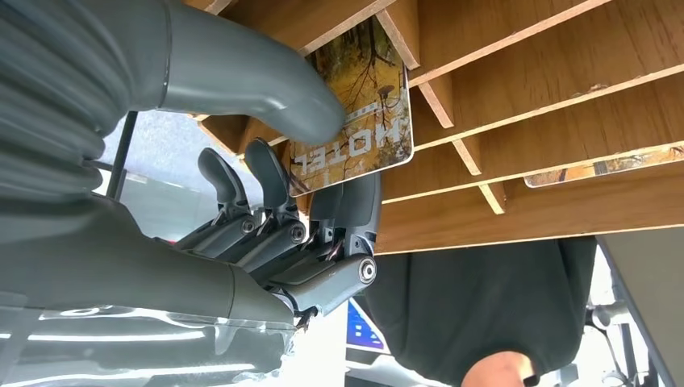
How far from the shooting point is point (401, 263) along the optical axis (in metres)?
0.706

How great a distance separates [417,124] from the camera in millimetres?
126
